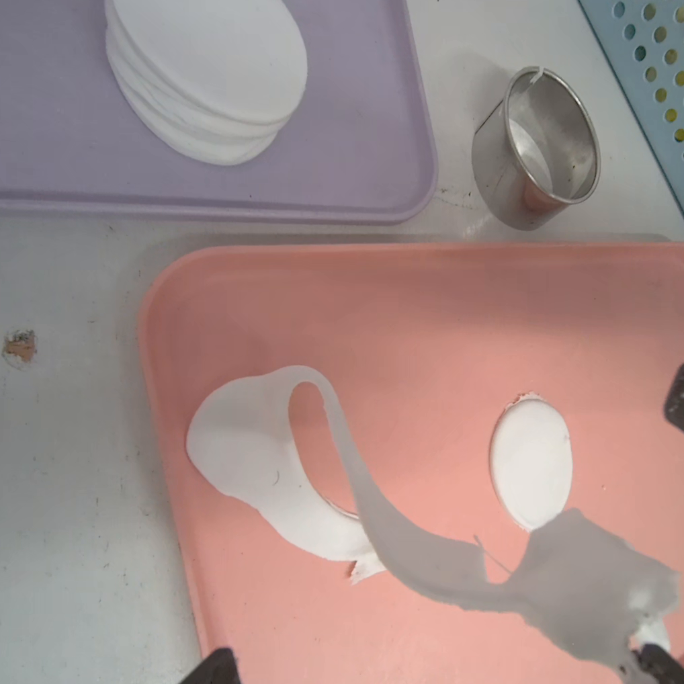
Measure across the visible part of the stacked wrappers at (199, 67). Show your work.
Real size ≈ 7.5 cm
Endpoints: (110, 67), (307, 67)
Size in the image = 307 − 110 = 197 px
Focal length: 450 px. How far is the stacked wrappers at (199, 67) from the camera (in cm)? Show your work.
Depth = focal length × real size ÷ size in the image = 450 × 7.5 ÷ 197 = 17.1 cm
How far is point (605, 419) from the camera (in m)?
0.306
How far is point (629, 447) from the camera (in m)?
0.313
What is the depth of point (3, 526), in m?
0.156
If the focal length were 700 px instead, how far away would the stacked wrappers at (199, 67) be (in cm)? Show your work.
Depth = focal length × real size ÷ size in the image = 700 × 7.5 ÷ 197 = 26.6 cm
